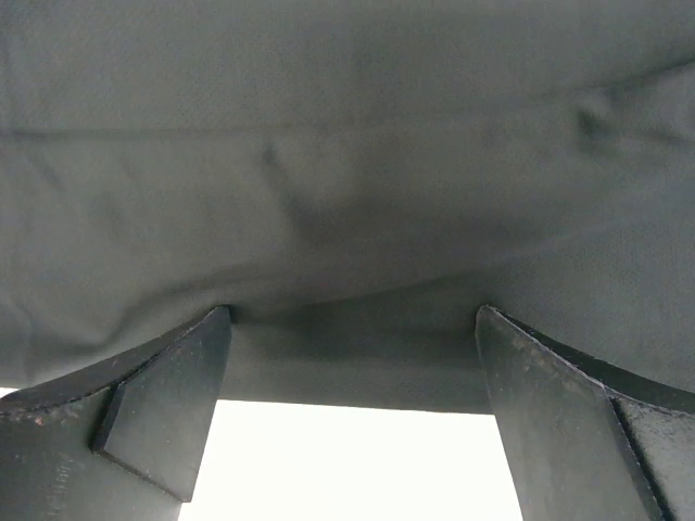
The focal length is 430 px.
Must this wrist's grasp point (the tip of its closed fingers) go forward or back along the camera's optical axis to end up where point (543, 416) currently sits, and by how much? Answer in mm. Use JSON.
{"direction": "back", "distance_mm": 52}

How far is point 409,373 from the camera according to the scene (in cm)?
15.9

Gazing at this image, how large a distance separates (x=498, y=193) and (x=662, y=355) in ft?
0.279

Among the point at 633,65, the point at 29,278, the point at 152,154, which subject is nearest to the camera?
the point at 633,65

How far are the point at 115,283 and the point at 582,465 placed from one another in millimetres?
159

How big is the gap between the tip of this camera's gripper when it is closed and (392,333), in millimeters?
16

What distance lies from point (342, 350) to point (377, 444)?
50mm

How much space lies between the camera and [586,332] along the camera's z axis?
14.9 cm

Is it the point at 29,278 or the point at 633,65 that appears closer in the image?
the point at 633,65

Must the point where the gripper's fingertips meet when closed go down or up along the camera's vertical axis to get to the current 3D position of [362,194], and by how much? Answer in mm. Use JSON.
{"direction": "up", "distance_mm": 41}

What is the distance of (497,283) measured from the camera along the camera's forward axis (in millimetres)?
145

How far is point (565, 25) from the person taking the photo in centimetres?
11.6

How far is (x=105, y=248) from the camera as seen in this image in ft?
0.508

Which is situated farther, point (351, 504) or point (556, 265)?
point (351, 504)

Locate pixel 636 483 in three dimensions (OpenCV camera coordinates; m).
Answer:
(0.044, 0.034, 0.066)

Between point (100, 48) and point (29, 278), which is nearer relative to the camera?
point (100, 48)

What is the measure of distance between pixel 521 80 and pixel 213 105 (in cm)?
9.3

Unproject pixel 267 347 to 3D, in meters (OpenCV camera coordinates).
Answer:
(-0.033, 0.030, 0.160)

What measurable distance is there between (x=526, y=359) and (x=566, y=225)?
52 millimetres

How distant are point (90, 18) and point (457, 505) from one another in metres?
0.226

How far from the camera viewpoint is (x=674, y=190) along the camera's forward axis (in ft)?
0.421

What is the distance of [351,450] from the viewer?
180 mm

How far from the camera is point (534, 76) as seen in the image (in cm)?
12.1

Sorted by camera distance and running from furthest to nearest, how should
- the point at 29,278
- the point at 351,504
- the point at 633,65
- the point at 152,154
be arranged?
the point at 351,504 > the point at 29,278 > the point at 152,154 > the point at 633,65

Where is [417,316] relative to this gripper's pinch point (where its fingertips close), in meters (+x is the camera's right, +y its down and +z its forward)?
(0.023, 0.000, 0.002)

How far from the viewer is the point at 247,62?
127 millimetres

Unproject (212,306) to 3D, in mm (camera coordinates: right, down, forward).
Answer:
(-54, 15, 160)
